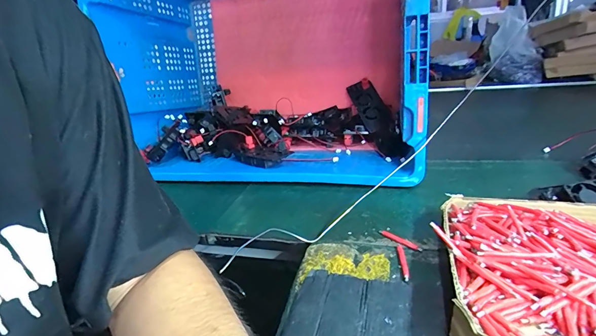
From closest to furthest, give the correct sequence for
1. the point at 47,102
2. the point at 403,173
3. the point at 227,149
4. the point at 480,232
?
the point at 47,102 < the point at 480,232 < the point at 403,173 < the point at 227,149

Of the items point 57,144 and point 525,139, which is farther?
point 525,139

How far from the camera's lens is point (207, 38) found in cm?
87.2

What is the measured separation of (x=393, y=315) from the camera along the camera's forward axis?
0.298 metres

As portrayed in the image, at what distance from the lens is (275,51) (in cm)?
83.8

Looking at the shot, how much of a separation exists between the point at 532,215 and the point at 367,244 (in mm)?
176

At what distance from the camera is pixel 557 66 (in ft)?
3.818

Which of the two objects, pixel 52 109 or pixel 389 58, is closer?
pixel 52 109

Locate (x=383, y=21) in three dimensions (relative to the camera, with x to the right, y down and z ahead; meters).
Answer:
(0.183, -0.312, 0.729)

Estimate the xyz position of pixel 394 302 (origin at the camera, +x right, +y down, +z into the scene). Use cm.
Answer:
(8.8, 12.2, 31.2)

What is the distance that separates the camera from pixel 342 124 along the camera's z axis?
78.4 cm

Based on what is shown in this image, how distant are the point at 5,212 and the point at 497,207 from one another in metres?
0.429

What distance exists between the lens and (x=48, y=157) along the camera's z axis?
20.3cm

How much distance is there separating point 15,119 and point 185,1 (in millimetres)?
760

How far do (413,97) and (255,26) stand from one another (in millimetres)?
500

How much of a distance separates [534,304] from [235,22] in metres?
0.815

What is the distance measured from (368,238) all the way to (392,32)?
508 millimetres

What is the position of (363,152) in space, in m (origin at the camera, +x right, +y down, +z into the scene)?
(0.128, -0.031, 0.675)

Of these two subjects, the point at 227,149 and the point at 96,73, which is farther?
the point at 227,149

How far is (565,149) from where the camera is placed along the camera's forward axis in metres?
0.562

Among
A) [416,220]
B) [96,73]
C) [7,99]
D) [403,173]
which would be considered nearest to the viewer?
[7,99]

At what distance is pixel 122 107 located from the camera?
0.257 metres

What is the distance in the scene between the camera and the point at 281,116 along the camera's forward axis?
78.7 centimetres
